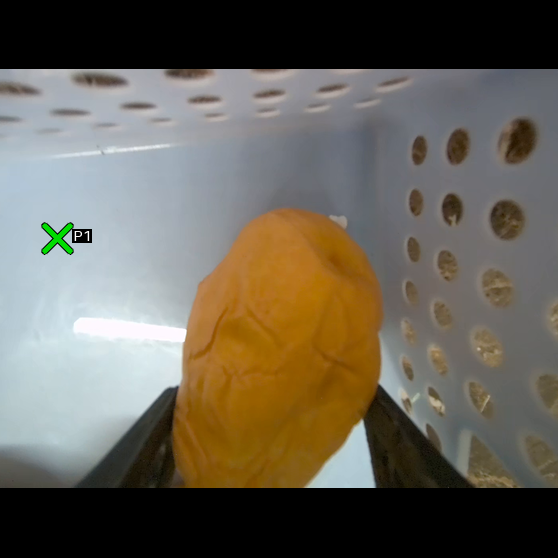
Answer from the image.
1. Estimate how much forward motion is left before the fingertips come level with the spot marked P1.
About 26 millimetres
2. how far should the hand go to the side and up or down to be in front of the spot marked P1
Left 81 millimetres, up 47 millimetres
